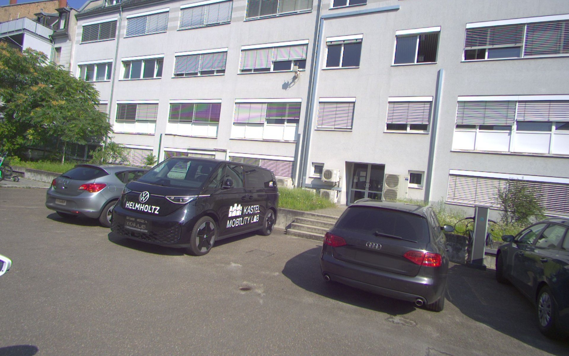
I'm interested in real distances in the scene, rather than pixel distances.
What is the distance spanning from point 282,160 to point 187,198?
10.9 meters

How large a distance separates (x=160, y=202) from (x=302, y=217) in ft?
16.7

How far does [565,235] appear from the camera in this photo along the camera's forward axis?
12.9ft

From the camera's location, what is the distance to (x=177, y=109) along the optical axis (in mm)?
20304

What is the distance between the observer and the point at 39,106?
19322 millimetres

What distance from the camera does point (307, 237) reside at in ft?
28.1

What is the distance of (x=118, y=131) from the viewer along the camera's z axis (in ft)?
71.0

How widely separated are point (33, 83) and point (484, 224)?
2586 centimetres

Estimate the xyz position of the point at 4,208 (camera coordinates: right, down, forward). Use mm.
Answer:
(-7682, 592, 7995)

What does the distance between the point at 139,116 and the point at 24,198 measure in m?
11.6

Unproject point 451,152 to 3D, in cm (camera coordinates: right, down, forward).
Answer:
(718, -139, 1266)

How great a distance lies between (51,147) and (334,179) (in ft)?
76.1

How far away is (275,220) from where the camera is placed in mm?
8719

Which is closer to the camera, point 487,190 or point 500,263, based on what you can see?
point 500,263

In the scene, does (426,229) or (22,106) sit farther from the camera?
(22,106)

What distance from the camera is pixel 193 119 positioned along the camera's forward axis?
18.7m

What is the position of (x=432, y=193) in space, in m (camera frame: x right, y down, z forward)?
(6.46, 0.32, 12.89)

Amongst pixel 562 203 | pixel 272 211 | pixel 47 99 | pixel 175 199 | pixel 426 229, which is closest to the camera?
pixel 426 229

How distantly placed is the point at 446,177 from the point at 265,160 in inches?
355

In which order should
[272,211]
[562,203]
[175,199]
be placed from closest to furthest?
[175,199] → [272,211] → [562,203]

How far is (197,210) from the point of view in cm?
523

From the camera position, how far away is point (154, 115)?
20095mm
